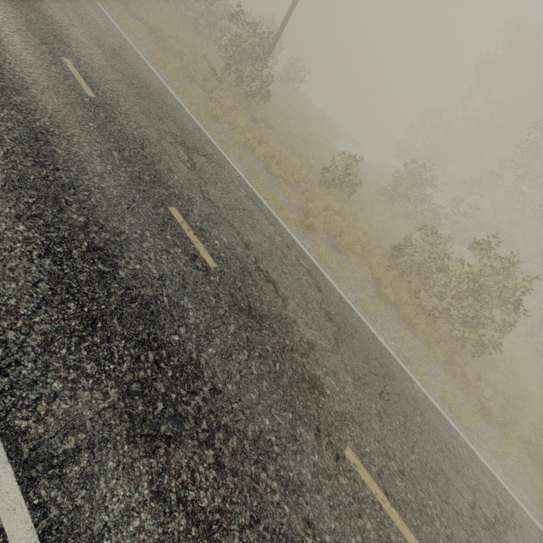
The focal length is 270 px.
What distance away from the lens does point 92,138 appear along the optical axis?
19.9 ft

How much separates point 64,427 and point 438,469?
262 inches

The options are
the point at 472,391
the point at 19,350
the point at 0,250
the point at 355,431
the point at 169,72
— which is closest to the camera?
the point at 19,350

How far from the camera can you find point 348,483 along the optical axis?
14.0ft

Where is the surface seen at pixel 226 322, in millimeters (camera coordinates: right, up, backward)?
(-807, -930, -4918)

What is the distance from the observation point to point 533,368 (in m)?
13.8

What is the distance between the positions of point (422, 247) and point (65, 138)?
1218cm

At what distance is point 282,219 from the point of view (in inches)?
360

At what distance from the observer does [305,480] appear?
394 cm

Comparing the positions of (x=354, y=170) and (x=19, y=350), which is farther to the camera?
(x=354, y=170)

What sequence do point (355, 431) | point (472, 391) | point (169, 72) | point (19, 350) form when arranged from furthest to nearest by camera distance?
point (169, 72) → point (472, 391) → point (355, 431) → point (19, 350)

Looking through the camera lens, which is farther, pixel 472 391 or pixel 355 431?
pixel 472 391

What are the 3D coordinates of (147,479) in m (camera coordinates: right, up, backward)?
(-1.40, -2.34, -3.05)

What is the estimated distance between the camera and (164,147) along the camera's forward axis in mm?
7469

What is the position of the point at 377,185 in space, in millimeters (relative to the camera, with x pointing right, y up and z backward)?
(7862, 6359, -20047)

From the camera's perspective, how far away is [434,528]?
15.1ft

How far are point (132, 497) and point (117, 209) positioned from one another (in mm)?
4494

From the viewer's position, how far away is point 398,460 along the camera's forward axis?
5.11 metres

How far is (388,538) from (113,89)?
1189 centimetres

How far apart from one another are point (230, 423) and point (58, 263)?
3429 millimetres

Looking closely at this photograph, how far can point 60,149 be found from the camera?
211 inches

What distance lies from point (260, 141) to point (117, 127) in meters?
7.92

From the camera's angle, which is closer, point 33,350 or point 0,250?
point 33,350
